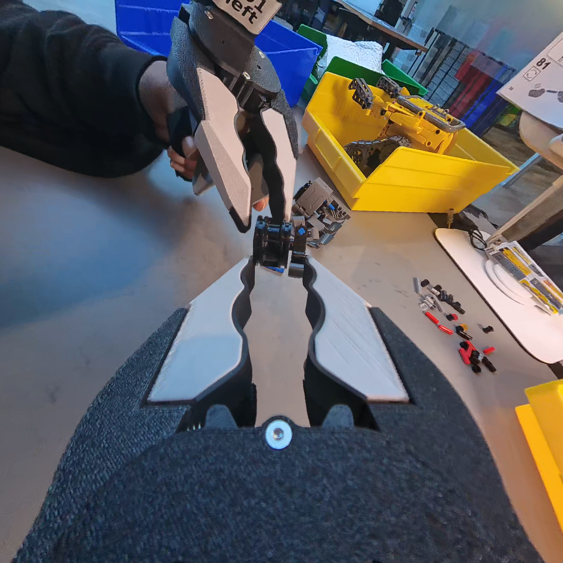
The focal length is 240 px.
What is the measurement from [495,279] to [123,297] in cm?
46.8

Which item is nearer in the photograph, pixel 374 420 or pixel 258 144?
pixel 374 420

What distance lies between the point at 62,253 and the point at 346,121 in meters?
0.467

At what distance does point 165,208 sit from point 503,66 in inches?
214.21

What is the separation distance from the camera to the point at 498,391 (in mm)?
240

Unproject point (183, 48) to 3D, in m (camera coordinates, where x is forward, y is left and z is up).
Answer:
(0.141, 0.059, 0.139)

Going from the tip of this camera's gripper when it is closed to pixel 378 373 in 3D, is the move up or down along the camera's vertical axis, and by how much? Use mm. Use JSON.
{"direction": "down", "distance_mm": 41}

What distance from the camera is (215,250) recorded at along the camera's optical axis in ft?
0.775

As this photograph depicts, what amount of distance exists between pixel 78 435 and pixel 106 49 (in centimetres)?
29.1

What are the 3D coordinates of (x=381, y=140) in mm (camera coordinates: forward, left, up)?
(350, -148, 209)

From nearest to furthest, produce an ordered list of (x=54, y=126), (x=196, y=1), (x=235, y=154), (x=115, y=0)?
(x=235, y=154), (x=196, y=1), (x=54, y=126), (x=115, y=0)

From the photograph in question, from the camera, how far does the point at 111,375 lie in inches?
6.02

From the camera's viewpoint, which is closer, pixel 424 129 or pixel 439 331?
pixel 439 331

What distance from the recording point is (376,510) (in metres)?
0.041

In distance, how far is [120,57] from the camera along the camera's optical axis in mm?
197

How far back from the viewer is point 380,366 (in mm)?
71

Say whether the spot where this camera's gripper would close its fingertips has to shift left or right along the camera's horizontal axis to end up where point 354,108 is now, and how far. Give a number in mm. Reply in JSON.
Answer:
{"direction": "right", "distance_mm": 129}

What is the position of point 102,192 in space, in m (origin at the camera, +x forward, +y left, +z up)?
(0.235, 0.178, 0.088)

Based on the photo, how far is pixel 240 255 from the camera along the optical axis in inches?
9.51

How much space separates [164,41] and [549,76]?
0.546 metres

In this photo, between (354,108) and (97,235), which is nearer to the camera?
(97,235)

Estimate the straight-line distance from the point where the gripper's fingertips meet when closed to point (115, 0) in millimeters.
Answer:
459

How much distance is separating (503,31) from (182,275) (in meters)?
5.549

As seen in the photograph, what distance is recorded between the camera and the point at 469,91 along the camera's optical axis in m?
3.785

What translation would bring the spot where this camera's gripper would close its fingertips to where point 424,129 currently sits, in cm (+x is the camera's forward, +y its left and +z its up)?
(19.1, -20.8, 20.7)

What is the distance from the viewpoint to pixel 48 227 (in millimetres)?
197

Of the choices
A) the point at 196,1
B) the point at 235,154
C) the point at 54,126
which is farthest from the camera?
the point at 54,126
